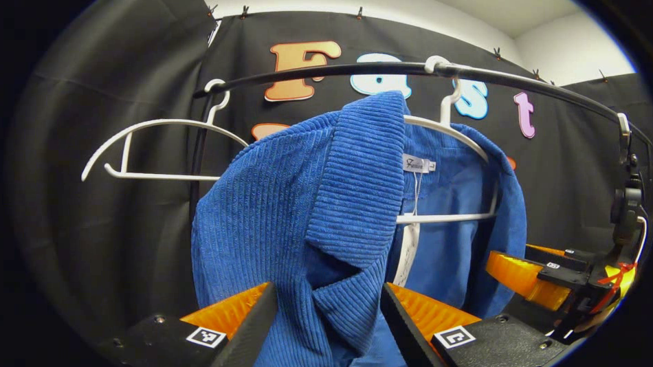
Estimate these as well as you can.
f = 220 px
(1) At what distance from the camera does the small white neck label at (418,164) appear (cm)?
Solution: approx. 18.6 cm
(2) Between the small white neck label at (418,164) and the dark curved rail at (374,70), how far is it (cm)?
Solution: approx. 13.0 cm
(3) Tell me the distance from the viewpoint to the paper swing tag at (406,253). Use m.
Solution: approx. 0.195 m
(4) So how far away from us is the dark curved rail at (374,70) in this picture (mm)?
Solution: approx. 212 mm
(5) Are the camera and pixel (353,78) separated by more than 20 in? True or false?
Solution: true
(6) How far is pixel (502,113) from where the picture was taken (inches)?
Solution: approx. 26.5 in
